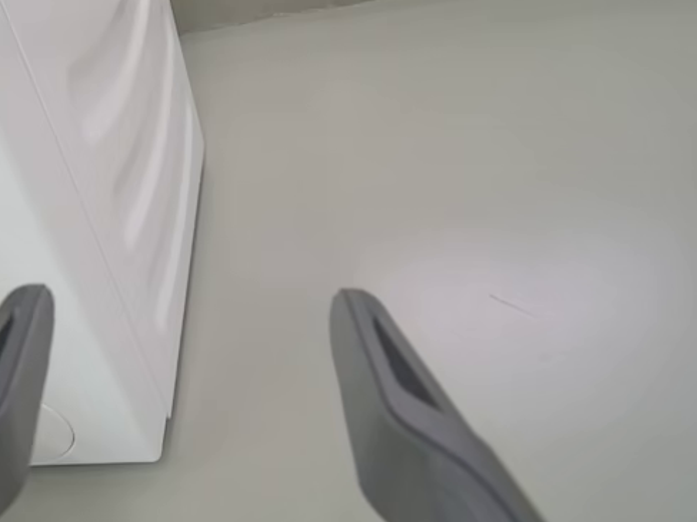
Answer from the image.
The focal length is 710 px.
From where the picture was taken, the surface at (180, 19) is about 39.9 inches away.
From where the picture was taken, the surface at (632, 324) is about 23.7 inches away.
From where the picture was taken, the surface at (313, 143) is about 31.7 inches away.
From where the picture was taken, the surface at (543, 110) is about 31.6 inches away.
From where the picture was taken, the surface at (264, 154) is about 31.6 inches away.
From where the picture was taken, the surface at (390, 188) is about 29.0 inches away.
